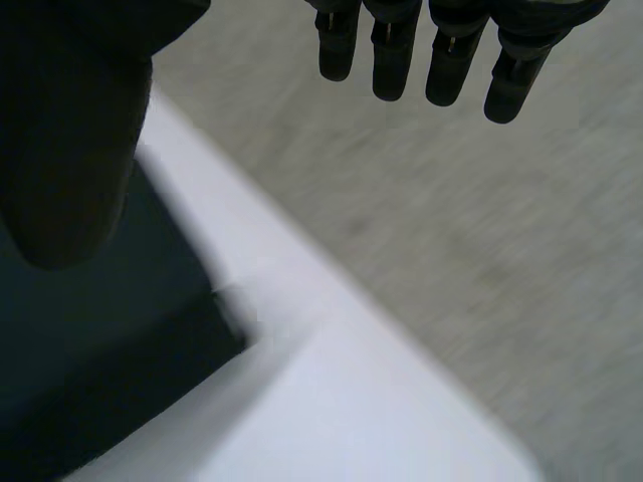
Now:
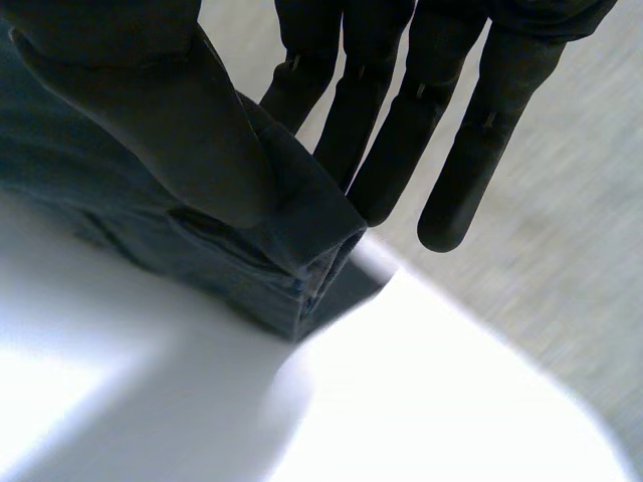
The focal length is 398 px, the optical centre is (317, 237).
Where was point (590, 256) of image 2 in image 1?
[546, 312]
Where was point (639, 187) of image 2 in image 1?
[598, 251]
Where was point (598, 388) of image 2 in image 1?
[540, 437]
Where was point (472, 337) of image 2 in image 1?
[423, 381]
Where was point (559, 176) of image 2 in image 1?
[524, 231]
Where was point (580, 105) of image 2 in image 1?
[551, 165]
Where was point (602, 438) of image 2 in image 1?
out of view
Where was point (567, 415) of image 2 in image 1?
[506, 464]
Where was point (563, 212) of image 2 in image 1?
[524, 266]
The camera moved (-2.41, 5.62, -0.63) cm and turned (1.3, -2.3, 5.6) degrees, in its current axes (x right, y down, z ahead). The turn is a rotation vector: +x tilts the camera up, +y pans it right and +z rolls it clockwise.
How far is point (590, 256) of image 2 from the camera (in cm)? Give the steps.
Same point in image 1: (546, 312)
Lens distortion: small
Without the rotation = (546, 312) rotated by (-1.3, 2.3, -5.6) degrees = (576, 299)
Shift in y = 299 - 256 = 43 px
Pixels from centre = 299 - 237 = 62 px
Depth = (focal length × move down - pixels from centre × move ahead) / shift = (398 × 5.62 - 62 × (-0.63)) / 43 = (2236.76 - (-39.06)) / 43 = 2275.82 / 43 = 52.9 cm
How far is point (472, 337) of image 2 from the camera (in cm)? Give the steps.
Same point in image 1: (423, 381)
Lens distortion: small
Without the rotation = (423, 381) rotated by (-1.3, 2.3, -5.6) degrees = (456, 381)
Shift in y = 381 - 337 = 44 px
Pixels from centre = 381 - 237 = 144 px
Depth = (focal length × move down - pixels from centre × move ahead) / shift = (398 × 5.62 - 144 × (-0.63)) / 44 = (2236.76 - (-90.72)) / 44 = 2327.48 / 44 = 52.9 cm
